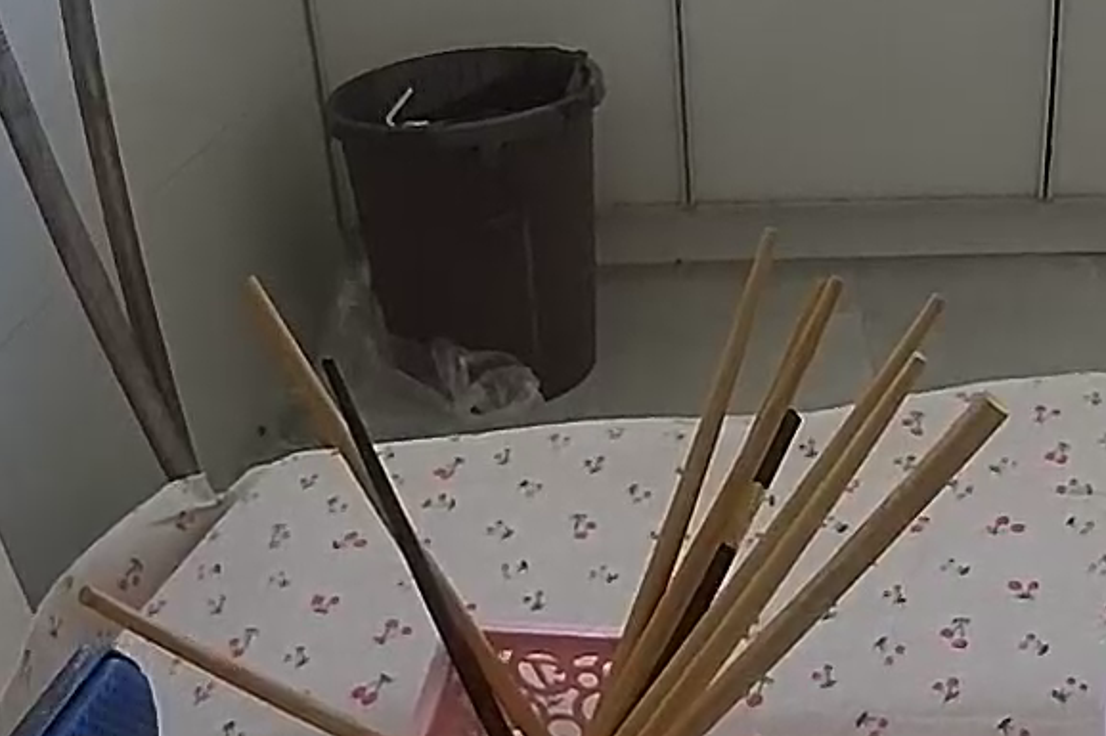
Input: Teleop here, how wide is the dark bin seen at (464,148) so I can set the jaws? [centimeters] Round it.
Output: 22
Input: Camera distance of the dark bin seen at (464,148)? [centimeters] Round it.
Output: 98
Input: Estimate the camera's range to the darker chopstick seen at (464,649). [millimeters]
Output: 336
